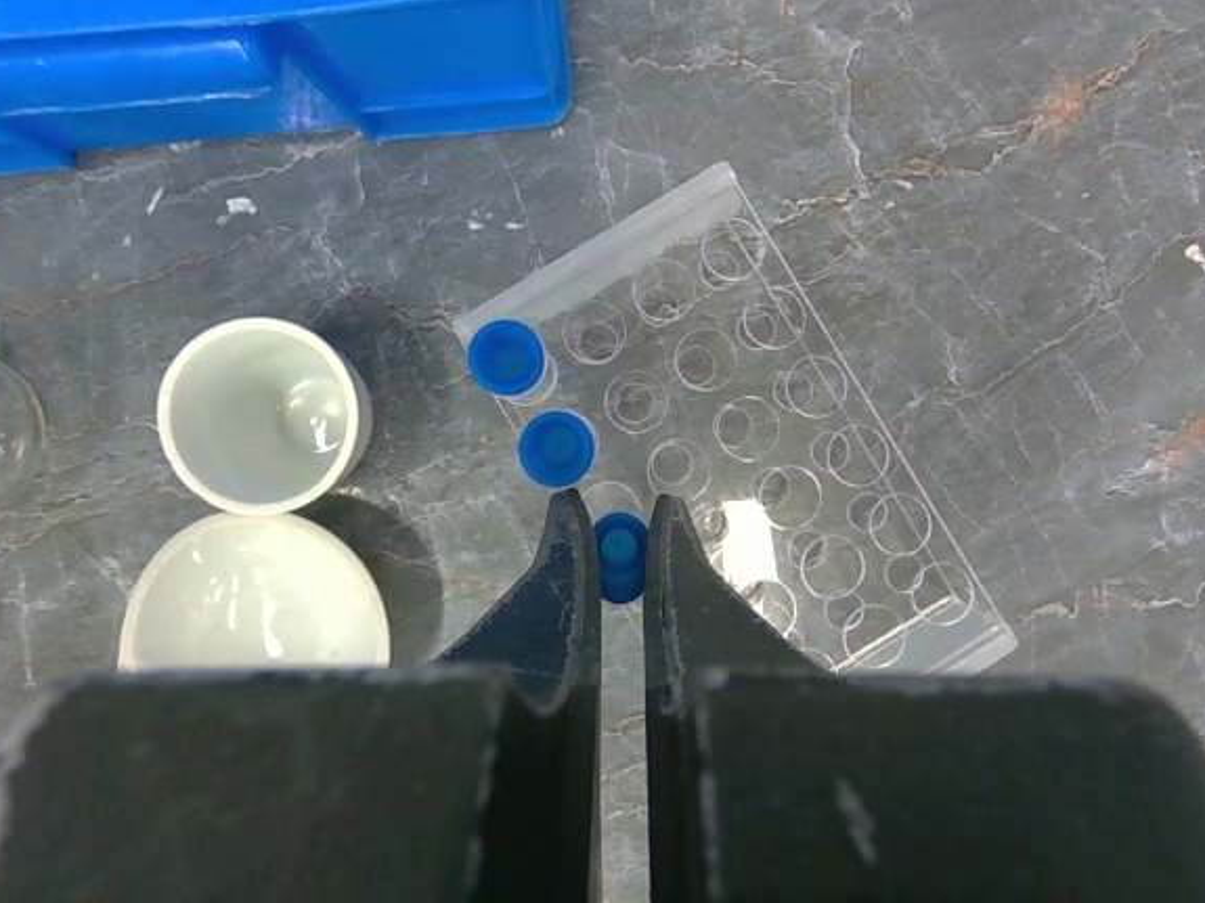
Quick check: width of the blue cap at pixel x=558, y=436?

Probably around 0.013 m.

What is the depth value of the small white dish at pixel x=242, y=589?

Somewhere near 0.202 m.

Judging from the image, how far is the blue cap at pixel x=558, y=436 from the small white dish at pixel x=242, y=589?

Approximately 0.116 m.

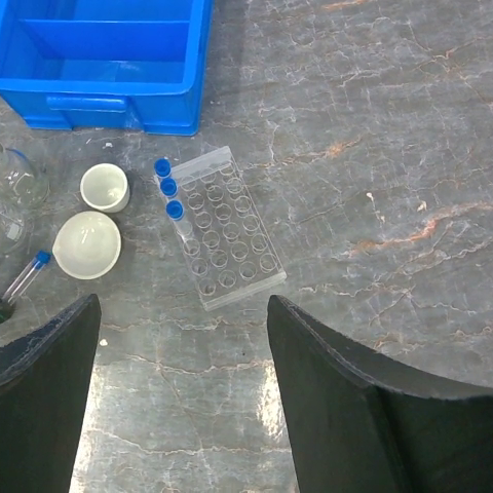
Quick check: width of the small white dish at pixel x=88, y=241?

Probably around 0.064 m.

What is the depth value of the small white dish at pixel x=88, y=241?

Somewhere near 0.386 m.

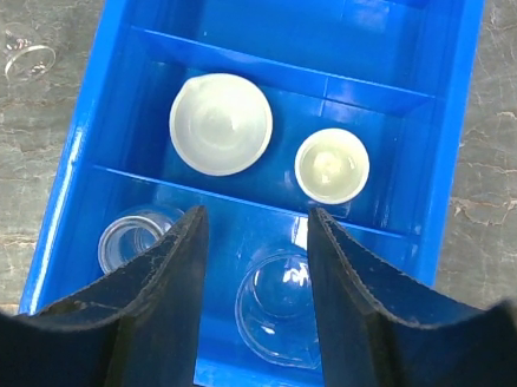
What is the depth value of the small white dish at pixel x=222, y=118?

Somewhere near 0.295 m.

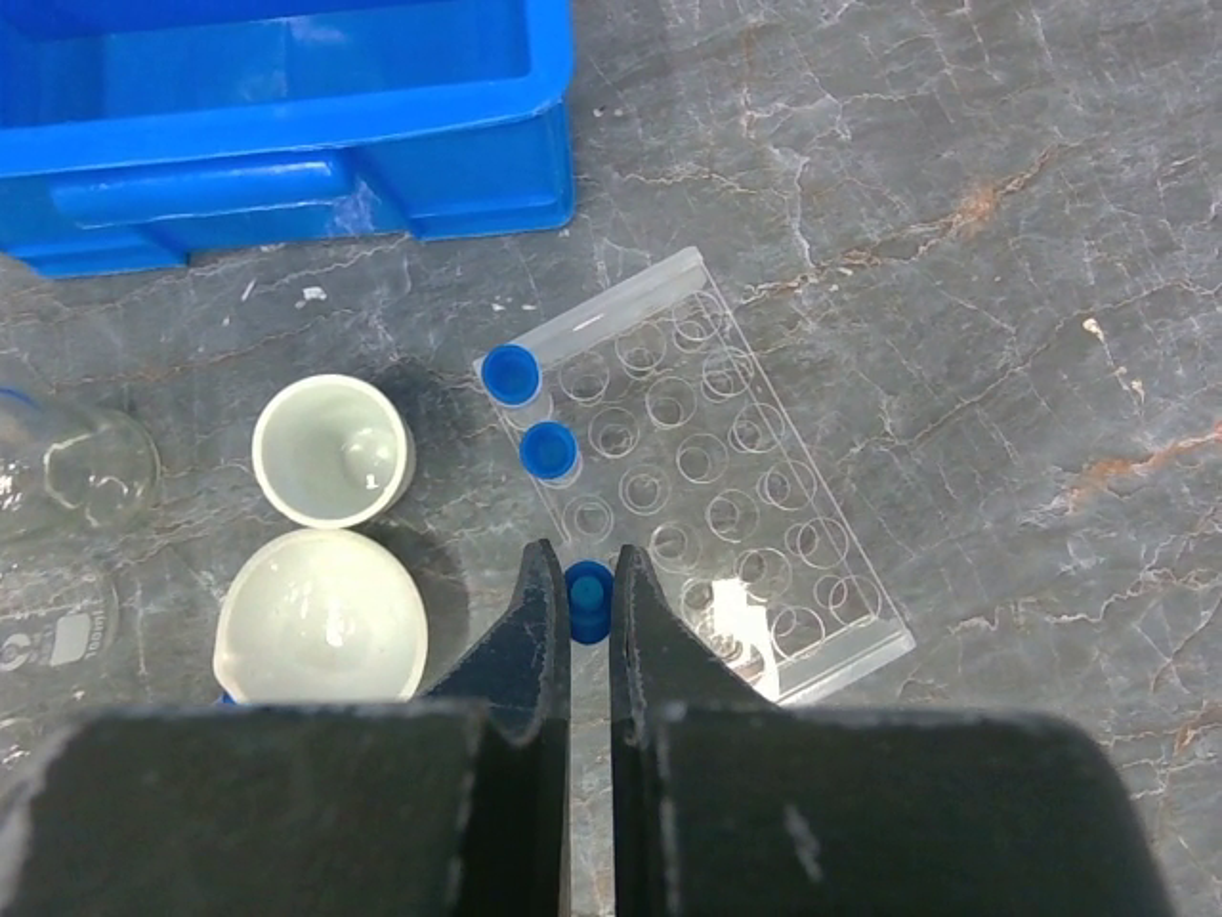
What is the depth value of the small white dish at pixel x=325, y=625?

Somewhere near 0.232 m.

